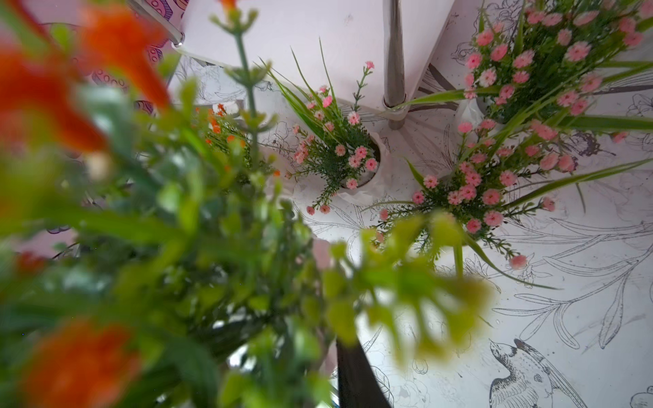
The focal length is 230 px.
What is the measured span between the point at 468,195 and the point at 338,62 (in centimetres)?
26.4

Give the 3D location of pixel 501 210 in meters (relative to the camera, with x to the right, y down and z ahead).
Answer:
(0.131, 0.007, 0.165)

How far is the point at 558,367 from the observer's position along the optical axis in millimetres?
255

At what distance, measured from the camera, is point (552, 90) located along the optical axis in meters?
0.17

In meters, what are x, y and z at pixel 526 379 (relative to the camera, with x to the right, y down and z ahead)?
(0.237, 0.192, 0.263)

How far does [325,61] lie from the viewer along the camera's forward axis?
13.60 inches

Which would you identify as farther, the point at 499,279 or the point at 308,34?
the point at 308,34

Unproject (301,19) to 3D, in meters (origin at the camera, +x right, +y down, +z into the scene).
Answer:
(-0.030, -0.273, 0.371)

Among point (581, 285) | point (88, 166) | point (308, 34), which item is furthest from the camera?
point (308, 34)

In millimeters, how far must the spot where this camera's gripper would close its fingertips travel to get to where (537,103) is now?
208

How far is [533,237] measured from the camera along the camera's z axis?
0.911 ft

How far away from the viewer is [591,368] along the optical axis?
0.806ft

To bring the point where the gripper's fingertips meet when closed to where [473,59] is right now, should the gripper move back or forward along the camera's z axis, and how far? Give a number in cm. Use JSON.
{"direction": "forward", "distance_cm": 7.7}

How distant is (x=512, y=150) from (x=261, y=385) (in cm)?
20.4

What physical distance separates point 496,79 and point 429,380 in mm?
327

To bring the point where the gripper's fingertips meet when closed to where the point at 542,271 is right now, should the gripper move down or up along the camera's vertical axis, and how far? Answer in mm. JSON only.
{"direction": "down", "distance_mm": 28}

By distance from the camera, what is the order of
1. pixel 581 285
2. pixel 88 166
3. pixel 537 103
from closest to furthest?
pixel 88 166 → pixel 537 103 → pixel 581 285

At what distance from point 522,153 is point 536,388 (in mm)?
266

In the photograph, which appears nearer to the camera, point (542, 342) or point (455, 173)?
point (455, 173)

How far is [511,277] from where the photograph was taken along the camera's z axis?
28.0 cm

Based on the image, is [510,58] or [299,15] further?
[299,15]

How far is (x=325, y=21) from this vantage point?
354 millimetres

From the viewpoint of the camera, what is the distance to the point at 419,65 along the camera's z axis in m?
0.29

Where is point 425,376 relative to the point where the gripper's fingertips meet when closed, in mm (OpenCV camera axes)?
(136, 163, 203)

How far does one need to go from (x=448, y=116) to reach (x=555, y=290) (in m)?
0.24

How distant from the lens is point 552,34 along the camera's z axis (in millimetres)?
171

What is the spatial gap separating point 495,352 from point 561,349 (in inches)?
2.51
